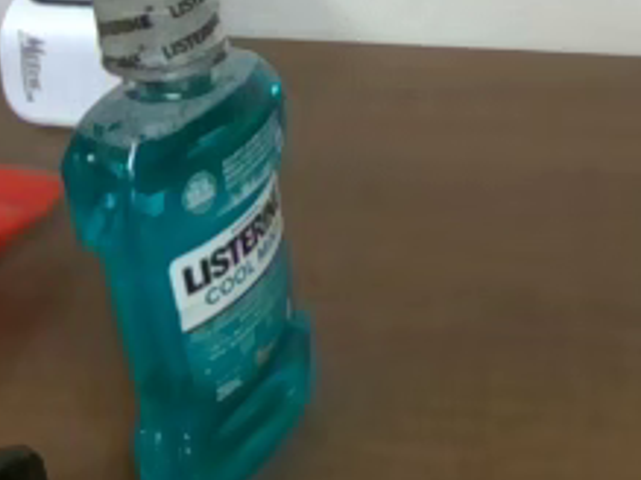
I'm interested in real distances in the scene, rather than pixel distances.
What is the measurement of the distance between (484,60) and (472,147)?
11.7 centimetres

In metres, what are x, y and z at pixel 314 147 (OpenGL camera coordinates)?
(-0.001, 0.050, -0.522)

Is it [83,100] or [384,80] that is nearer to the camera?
[83,100]

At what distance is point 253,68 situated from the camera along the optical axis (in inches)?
11.15

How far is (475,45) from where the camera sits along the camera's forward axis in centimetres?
62.6

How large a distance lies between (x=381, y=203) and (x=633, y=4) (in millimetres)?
245

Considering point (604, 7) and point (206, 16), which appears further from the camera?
point (604, 7)

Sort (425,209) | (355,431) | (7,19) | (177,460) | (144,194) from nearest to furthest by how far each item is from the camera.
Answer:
1. (144,194)
2. (177,460)
3. (355,431)
4. (425,209)
5. (7,19)

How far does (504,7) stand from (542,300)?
0.279m

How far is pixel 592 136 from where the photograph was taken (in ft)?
1.670

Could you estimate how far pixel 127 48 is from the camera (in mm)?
254

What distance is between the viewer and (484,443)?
0.331 m

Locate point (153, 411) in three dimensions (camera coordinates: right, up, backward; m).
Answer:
(-0.048, -0.051, -0.305)

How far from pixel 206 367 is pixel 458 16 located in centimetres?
39.3

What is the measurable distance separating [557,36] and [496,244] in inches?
9.38

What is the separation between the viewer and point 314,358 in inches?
14.87

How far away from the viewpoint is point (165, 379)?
295 mm

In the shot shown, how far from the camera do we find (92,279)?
0.435 metres

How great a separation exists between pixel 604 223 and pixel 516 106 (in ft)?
0.438

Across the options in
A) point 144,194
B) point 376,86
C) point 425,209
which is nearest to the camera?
point 144,194

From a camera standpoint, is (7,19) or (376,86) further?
(376,86)

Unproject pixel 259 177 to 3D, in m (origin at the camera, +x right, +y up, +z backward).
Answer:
(-0.016, 0.019, -0.282)

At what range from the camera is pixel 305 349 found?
341mm
